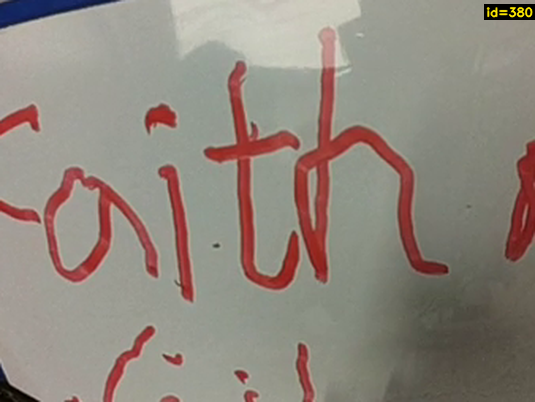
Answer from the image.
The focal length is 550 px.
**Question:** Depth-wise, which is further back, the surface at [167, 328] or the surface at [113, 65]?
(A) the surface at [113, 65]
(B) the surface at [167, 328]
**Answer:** (B)

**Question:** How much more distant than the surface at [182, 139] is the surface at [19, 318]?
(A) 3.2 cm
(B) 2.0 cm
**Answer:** (A)

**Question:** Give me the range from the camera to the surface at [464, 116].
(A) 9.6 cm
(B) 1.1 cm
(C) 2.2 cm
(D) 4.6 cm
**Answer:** (A)

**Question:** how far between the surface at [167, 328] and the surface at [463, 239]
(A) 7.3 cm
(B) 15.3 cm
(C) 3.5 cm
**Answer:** (A)

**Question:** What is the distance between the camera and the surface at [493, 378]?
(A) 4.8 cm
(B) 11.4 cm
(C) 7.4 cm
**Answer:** (B)

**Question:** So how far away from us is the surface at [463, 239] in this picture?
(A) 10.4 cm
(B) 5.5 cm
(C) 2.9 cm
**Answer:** (A)

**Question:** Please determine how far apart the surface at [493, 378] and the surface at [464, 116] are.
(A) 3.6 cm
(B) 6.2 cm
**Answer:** (B)

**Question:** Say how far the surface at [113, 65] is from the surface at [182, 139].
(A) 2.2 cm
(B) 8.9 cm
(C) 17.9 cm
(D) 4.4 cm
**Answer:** (A)

